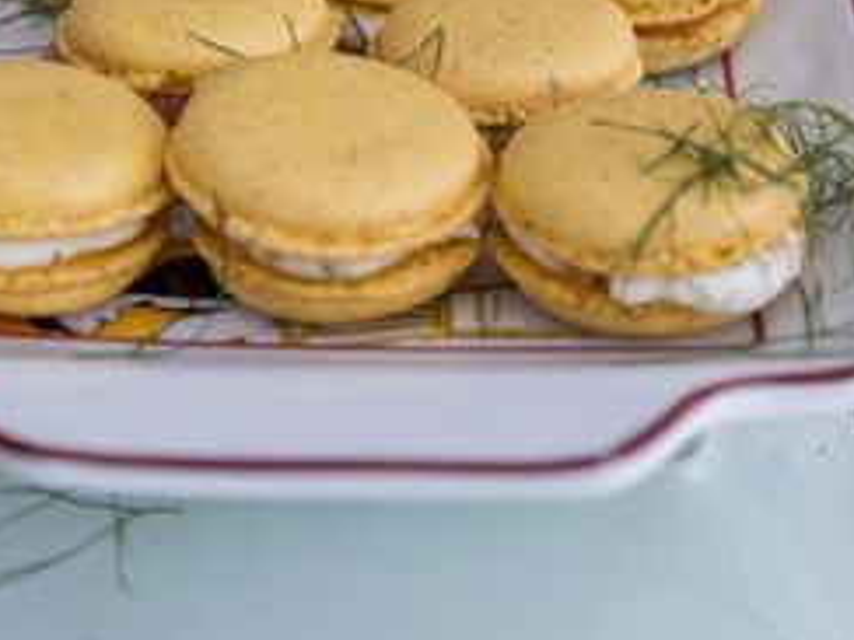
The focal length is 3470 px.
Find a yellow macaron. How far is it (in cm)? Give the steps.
Pixel: (330, 187)
Edge pixels: (169, 152), (481, 215)
Size in pixels = √((481 − 169)² + (215 − 152)²) = 318 px
True size ≈ 4.5 cm
Depth = focal length × true size ÷ size in pixels = 3470 × 4.5 ÷ 318 = 49.1 cm
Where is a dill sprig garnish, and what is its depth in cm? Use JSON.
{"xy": [817, 173], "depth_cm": 51.6}
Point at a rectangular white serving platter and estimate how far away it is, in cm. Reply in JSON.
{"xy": [351, 379], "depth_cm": 47.7}
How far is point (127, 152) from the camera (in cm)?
50.4
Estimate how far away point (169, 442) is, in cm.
46.0
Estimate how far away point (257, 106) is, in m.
0.507
